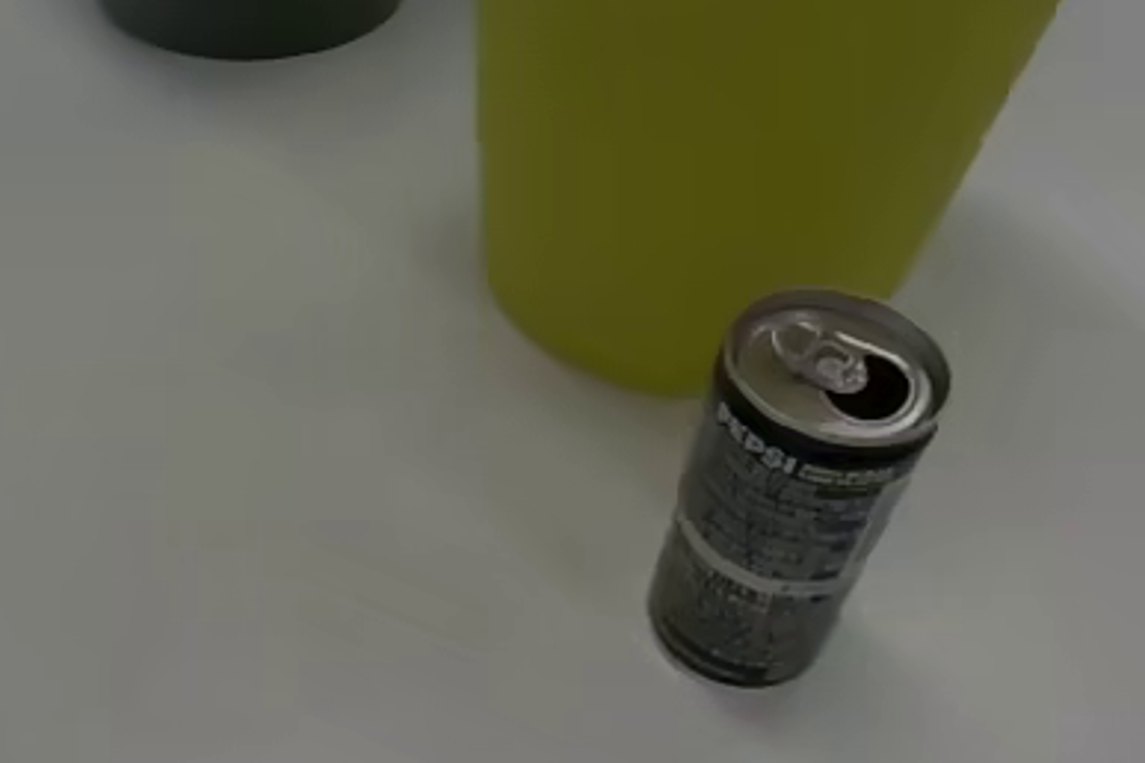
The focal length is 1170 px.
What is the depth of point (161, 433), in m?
0.38
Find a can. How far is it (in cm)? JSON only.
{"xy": [809, 433], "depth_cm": 25.6}
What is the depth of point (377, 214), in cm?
47.2
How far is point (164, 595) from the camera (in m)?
0.34
